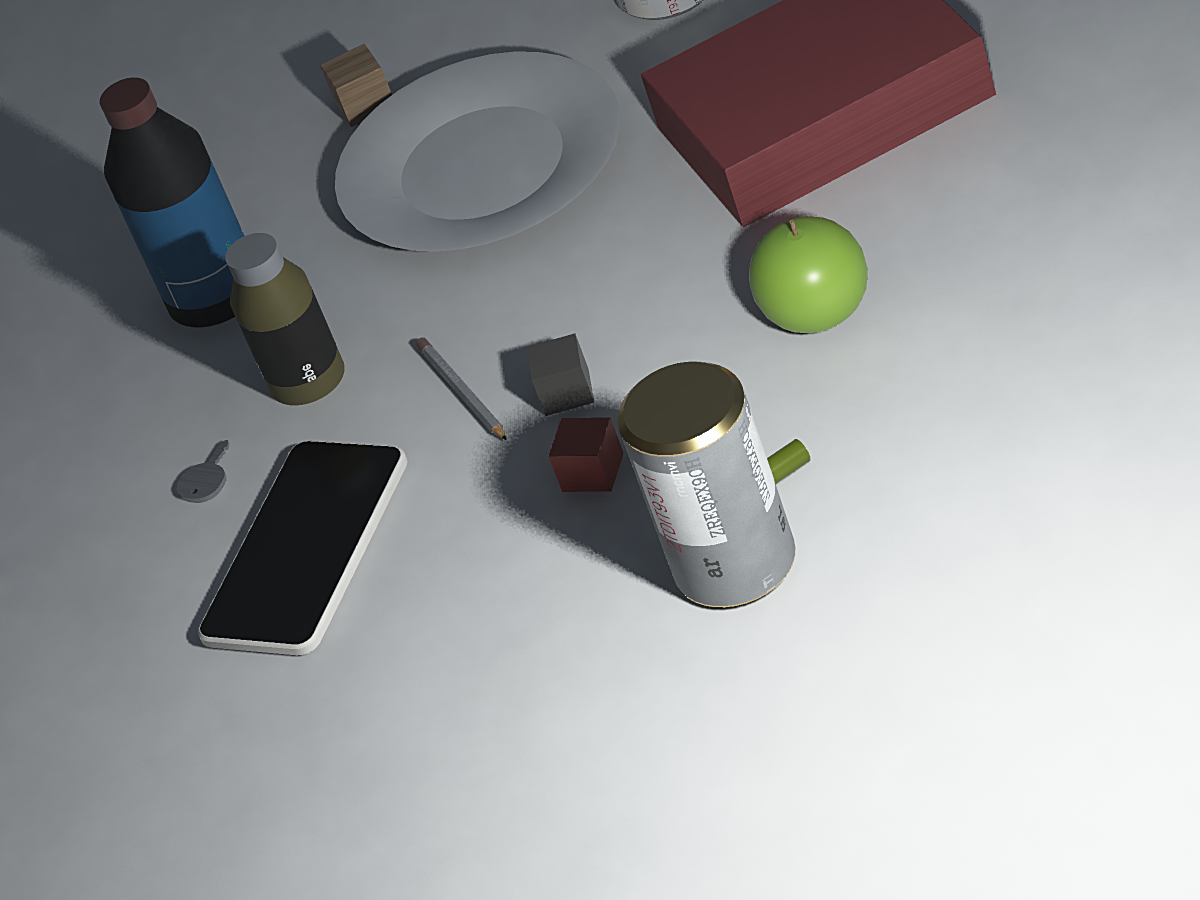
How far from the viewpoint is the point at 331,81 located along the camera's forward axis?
233.8 cm

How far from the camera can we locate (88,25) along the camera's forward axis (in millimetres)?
2504

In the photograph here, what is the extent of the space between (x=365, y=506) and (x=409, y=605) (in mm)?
78

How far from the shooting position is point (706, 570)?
6.417ft

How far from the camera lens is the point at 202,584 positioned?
2097 mm

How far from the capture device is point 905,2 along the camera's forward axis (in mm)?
2221

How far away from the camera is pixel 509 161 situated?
2280 millimetres

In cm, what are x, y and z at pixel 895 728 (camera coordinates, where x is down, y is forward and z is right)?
(13.8, 189.0, 14.6)

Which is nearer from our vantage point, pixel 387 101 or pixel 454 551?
pixel 454 551

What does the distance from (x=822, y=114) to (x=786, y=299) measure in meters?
0.148

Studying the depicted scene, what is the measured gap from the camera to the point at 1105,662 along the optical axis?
1884 mm

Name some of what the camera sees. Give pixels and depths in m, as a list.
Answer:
- pencil (460,387): 2.145 m
- box (813,94): 2.184 m

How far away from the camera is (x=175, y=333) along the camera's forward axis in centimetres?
225.6

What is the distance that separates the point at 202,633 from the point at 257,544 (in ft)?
0.217

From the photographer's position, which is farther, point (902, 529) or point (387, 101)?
point (387, 101)

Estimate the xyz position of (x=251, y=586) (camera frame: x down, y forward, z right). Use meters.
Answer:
(0.074, 2.073, -0.189)

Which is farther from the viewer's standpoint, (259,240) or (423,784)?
(259,240)

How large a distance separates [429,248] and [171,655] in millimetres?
310
